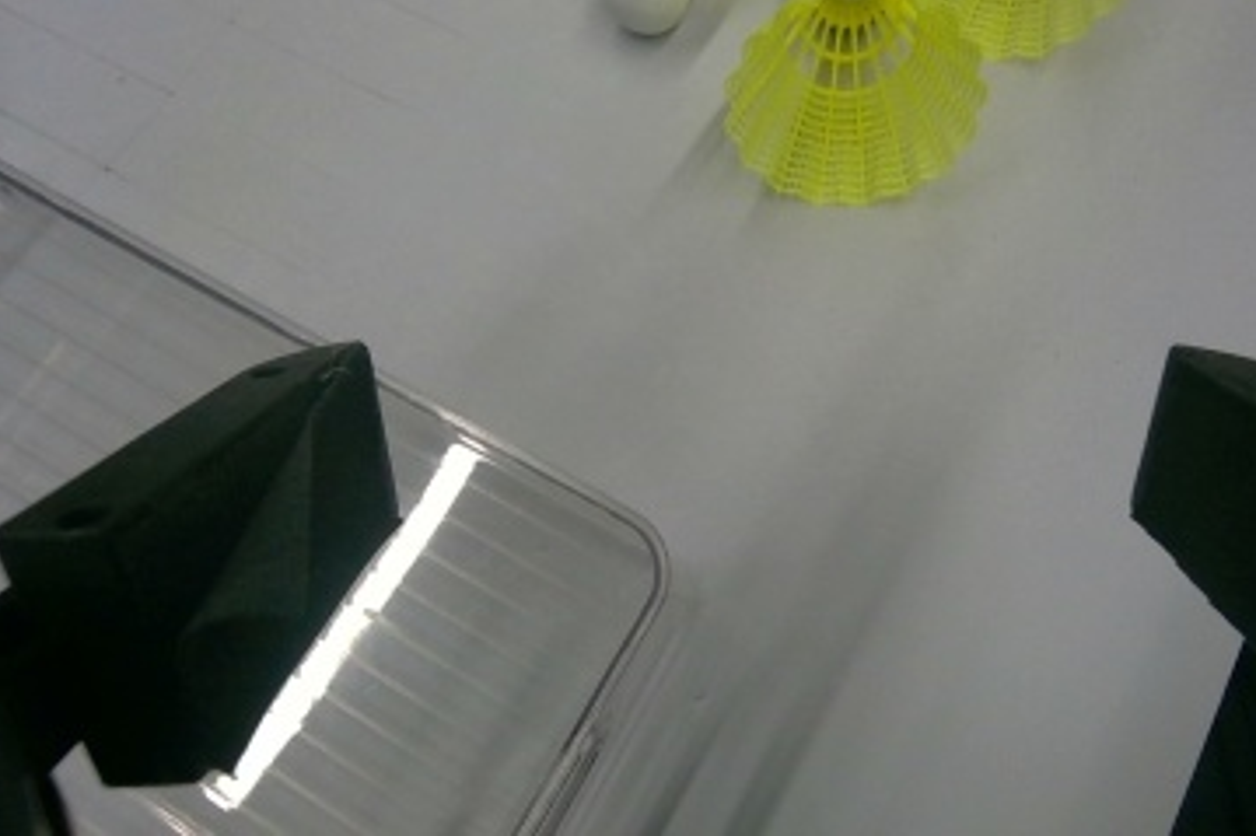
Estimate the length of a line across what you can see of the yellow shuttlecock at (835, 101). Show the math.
Physical span ≈ 6.5 cm
Endpoints: (729, 101), (981, 101)
Span in pixels = 981 - 729 = 252 px
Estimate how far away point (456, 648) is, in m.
0.191
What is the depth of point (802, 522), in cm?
19.7
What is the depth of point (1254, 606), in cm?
7.4
